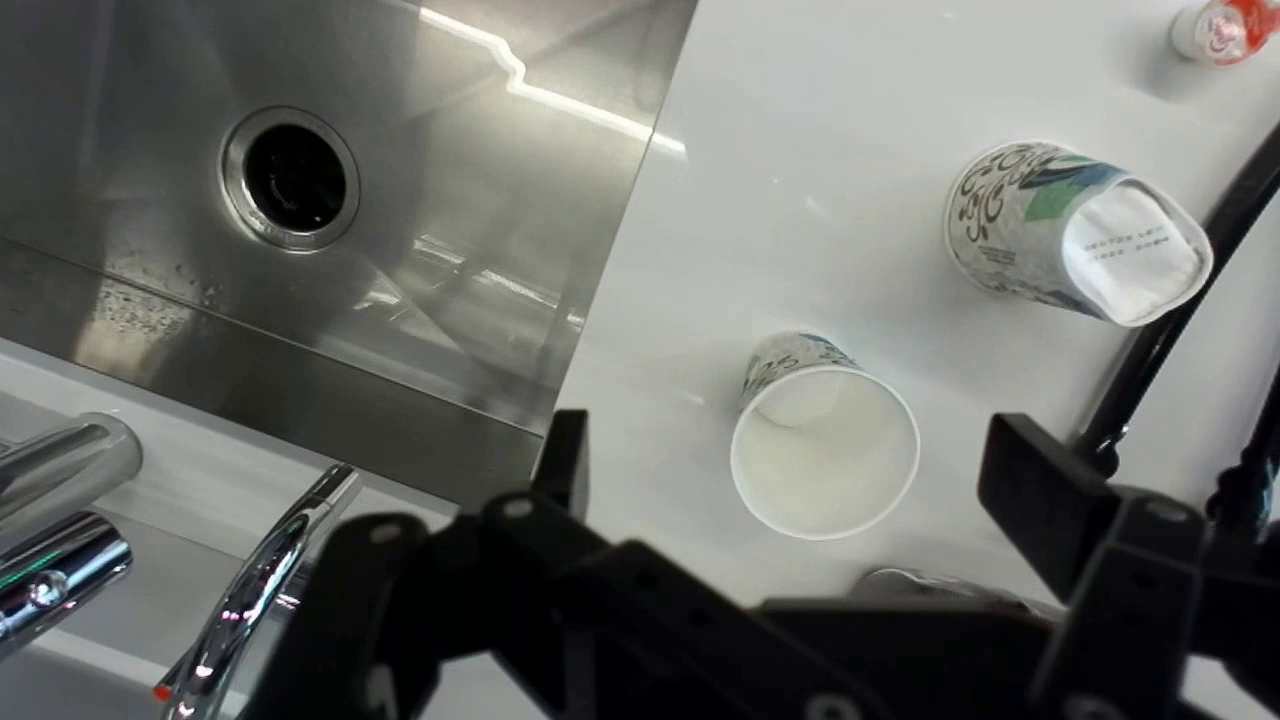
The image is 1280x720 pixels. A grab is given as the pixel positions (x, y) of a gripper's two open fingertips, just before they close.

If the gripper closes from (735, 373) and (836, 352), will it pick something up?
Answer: No

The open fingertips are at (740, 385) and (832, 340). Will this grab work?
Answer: No

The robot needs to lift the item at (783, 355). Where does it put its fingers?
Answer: [[773, 316], [797, 408]]

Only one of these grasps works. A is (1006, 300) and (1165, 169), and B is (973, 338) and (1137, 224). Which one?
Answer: A

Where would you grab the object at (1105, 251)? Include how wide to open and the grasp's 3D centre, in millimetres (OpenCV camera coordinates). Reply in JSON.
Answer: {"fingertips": [[1037, 320], [1129, 144]], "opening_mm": 84, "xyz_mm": [198, -58, 334]}

